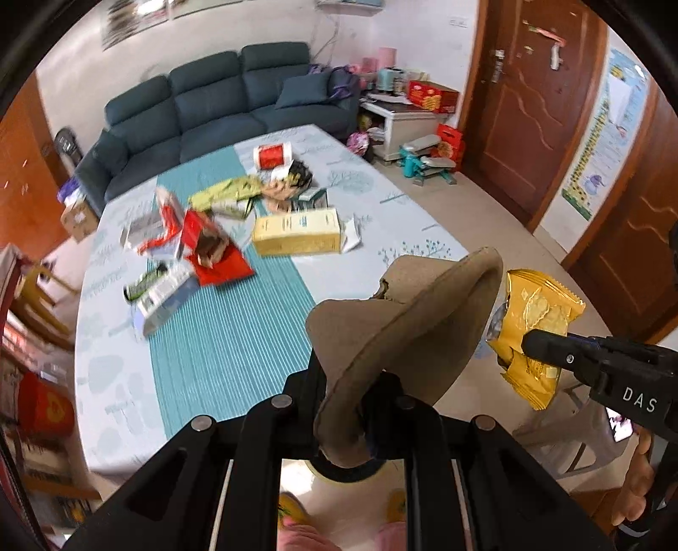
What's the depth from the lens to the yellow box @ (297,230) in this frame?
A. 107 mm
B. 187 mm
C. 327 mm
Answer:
C
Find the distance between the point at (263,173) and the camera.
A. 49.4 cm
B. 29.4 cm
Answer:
A
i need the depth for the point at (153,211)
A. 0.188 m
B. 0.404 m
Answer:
B
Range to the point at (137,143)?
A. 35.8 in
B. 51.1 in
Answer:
B
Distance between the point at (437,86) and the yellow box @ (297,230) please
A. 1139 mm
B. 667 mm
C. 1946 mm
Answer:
C
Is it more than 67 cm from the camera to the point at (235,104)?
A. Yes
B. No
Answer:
A
